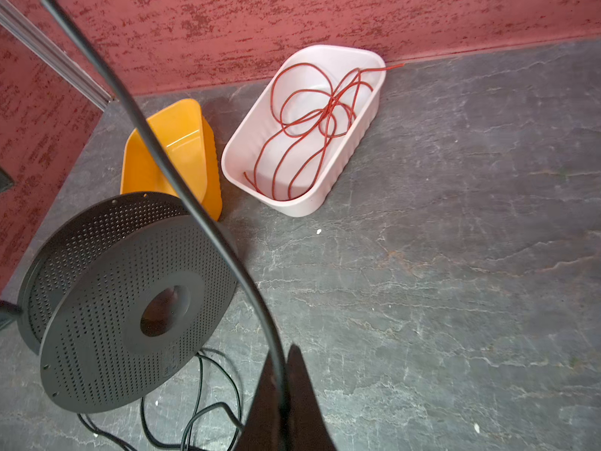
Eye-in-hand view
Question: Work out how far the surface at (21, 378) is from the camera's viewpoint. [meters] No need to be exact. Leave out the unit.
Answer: 0.40

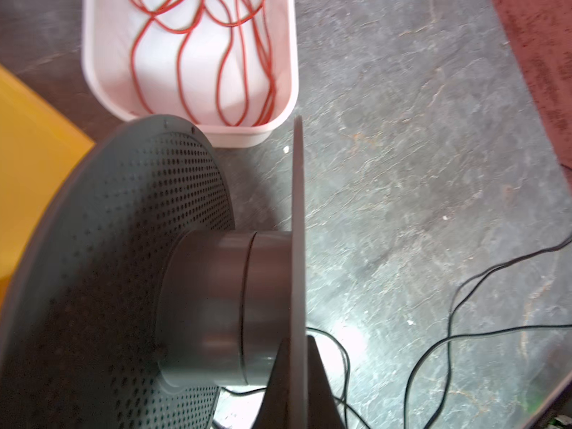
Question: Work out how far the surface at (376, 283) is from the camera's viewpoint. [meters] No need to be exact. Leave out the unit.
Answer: 0.29

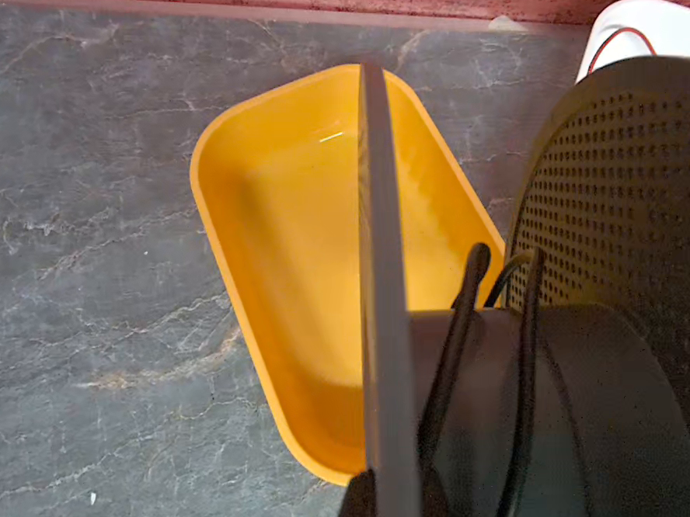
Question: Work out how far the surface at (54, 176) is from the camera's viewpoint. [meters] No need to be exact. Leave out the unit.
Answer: 0.43

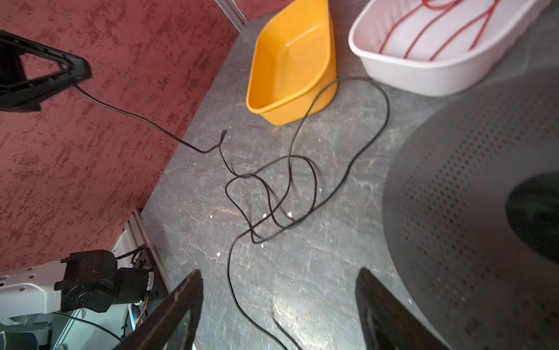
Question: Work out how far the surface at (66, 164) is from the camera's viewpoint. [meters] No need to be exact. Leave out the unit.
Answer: 0.53

